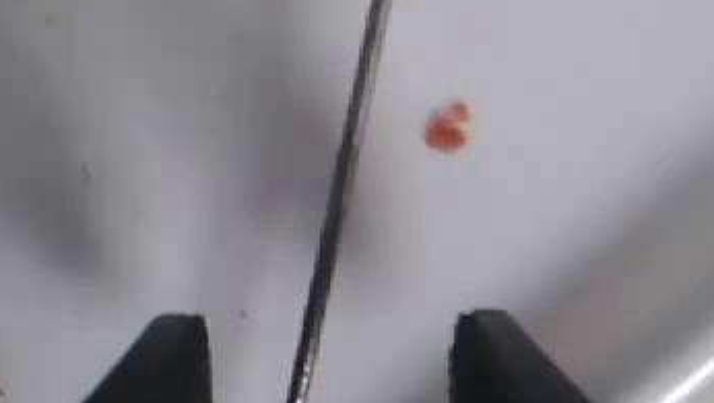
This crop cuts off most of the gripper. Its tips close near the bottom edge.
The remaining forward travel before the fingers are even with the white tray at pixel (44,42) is 2.2 centimeters.
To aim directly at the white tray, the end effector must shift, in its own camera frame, up.
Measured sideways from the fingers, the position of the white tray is 3.6 centimeters left.
